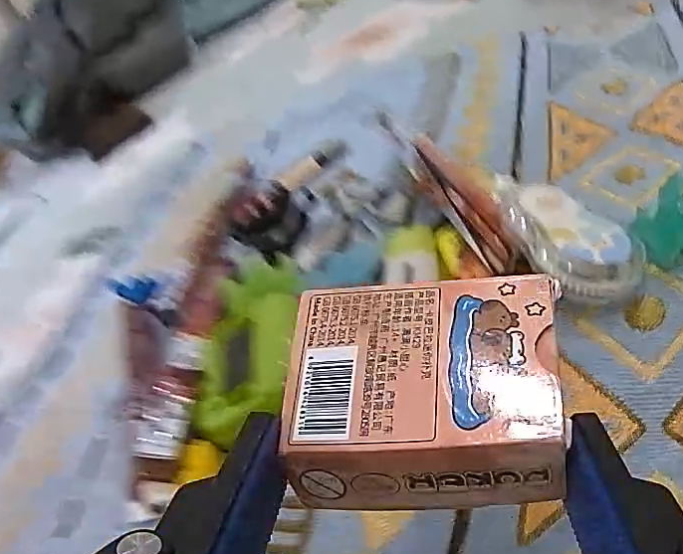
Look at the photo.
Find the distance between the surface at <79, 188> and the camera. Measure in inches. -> Depth: 32.2 in.
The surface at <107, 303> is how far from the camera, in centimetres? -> 47.5 cm, roughly.
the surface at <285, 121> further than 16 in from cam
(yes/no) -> yes
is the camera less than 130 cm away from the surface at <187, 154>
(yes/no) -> yes
